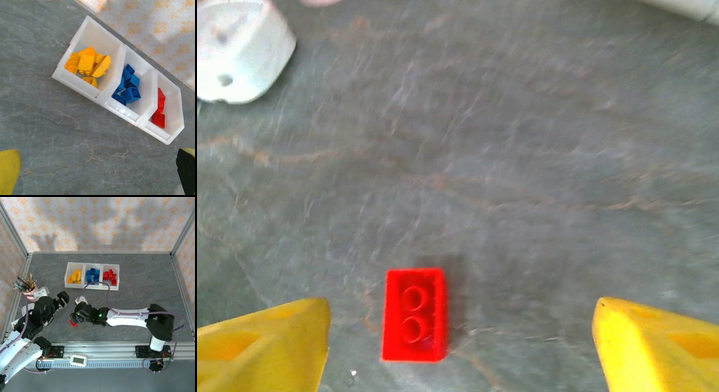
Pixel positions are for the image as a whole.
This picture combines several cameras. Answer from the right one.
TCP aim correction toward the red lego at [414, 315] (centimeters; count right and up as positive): -2.6, -6.6
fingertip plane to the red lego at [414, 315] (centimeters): 6.0
